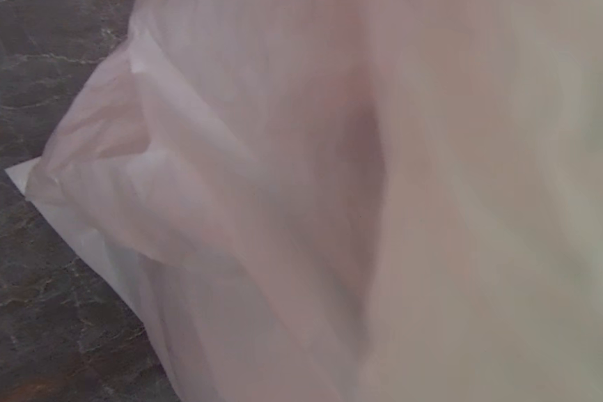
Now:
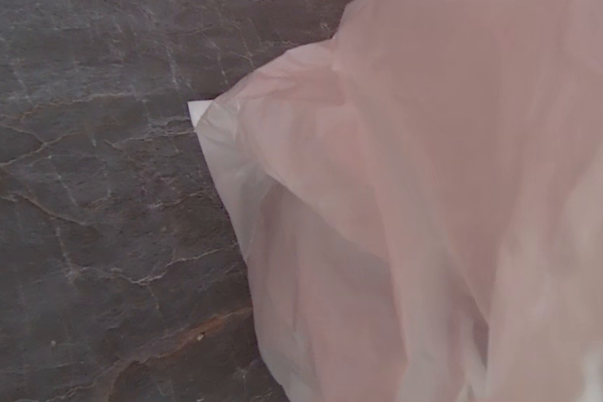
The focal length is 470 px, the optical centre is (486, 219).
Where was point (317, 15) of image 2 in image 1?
[97, 19]
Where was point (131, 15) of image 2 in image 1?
out of view
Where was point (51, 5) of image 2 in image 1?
out of view
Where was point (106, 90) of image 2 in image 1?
out of view
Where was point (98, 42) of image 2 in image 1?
out of view
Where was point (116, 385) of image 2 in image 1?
out of view
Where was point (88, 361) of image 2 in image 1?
out of view
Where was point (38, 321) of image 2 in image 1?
out of view
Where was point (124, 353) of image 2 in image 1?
out of view
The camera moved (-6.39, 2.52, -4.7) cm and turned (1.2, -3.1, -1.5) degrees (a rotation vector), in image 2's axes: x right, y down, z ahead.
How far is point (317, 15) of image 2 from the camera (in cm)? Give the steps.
Match in image 1: (97, 19)
Lens distortion: small, but non-square pixels can throw off triangulation
Depth by eye ~ 26.7 cm
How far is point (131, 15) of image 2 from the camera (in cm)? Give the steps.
Match in image 1: out of view, so can't triangulate
Depth by eye ~ 22.7 cm
